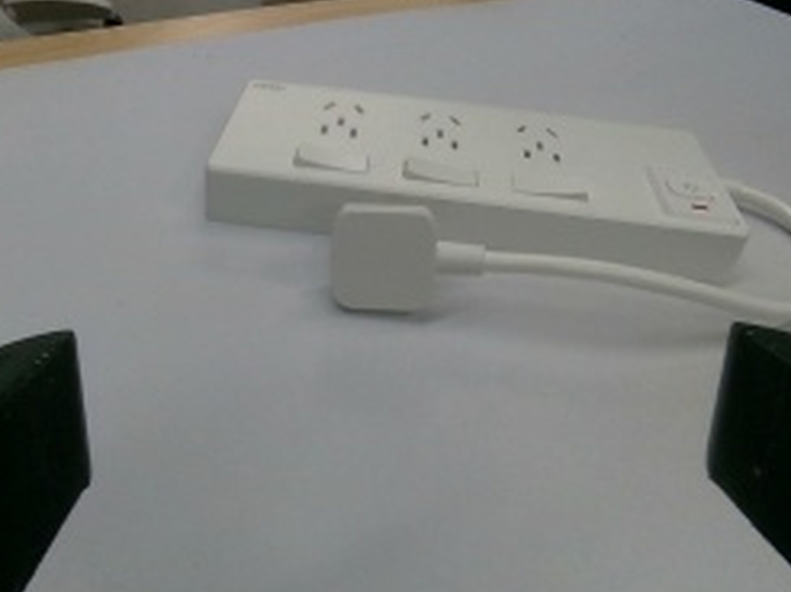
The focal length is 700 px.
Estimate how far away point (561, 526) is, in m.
0.19
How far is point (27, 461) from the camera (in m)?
0.08
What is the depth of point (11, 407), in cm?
7.8
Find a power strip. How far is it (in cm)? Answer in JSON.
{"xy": [535, 181], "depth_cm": 28.0}
